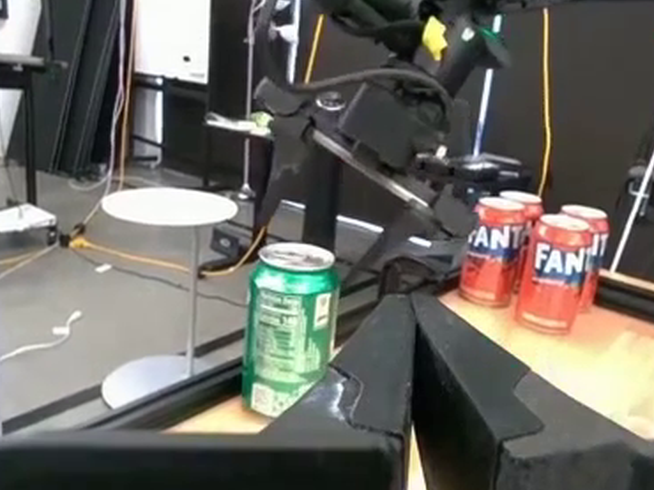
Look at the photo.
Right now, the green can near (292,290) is 0.29 m from the gripper tips.
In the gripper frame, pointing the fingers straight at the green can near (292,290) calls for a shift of 0.05 m to the left and 0.12 m down.
